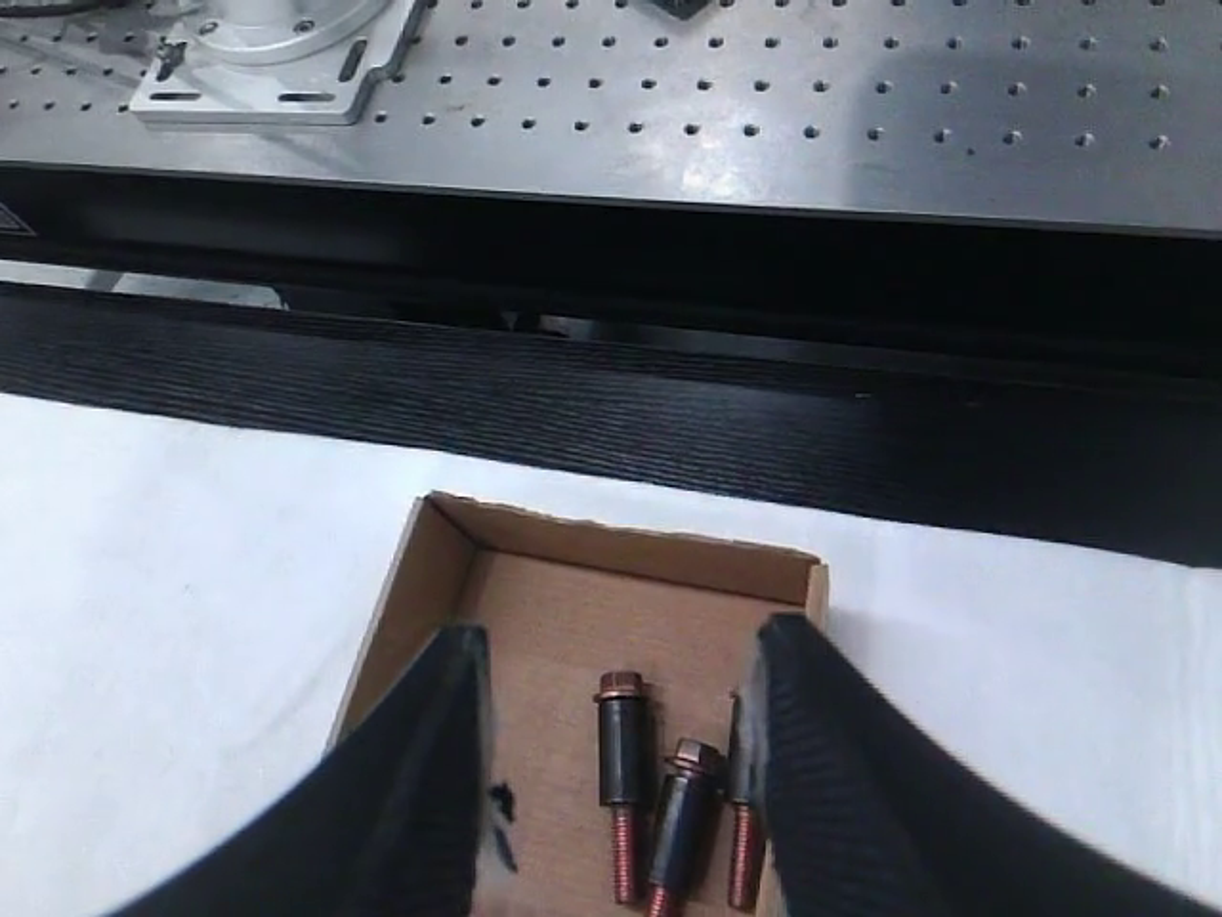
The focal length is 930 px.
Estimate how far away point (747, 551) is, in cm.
31.5
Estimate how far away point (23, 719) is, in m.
0.385
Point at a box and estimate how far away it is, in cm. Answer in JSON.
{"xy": [579, 600], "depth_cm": 37.0}
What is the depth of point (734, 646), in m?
0.350
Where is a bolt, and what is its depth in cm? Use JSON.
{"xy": [625, 725], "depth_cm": 33.3}
